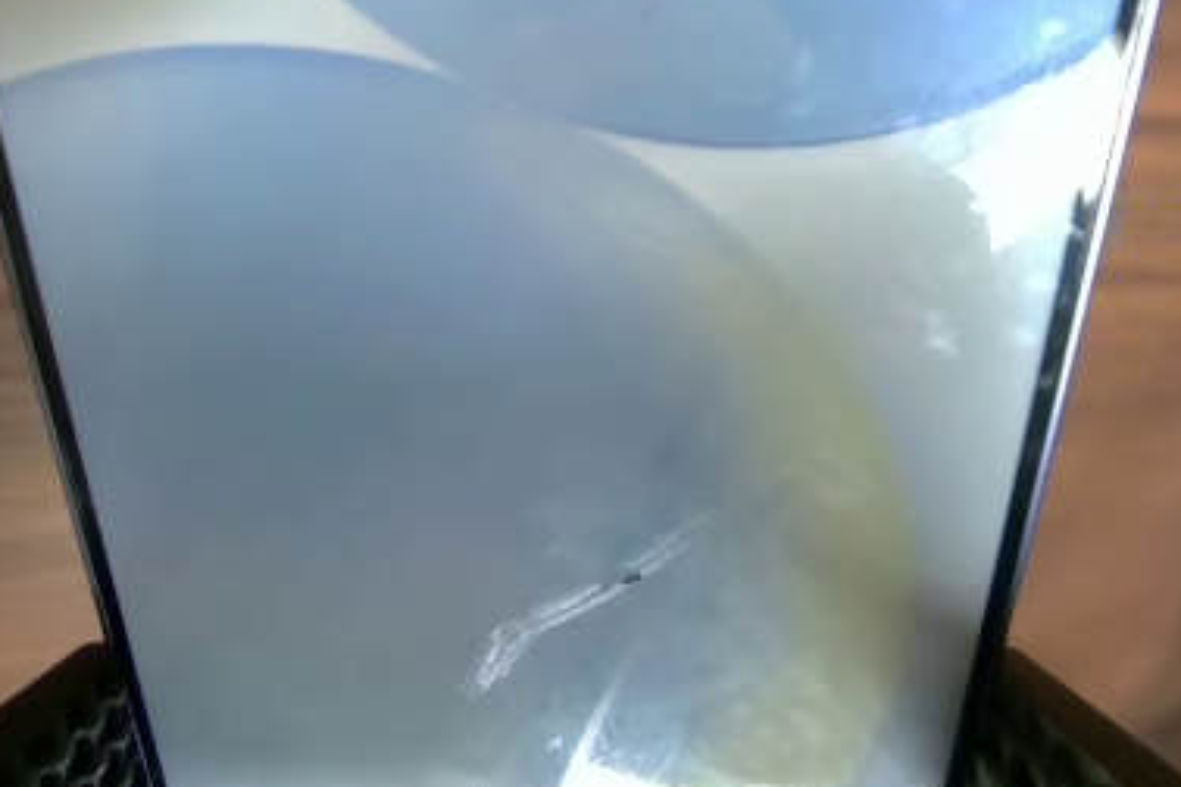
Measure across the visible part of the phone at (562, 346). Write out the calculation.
True span: about 7.4 cm
Edges: (32, 346), (1070, 346)
Apparent span = 1070 - 32 = 1038 px
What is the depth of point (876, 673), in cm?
8.3
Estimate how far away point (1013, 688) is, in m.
0.084
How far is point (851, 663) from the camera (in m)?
0.082
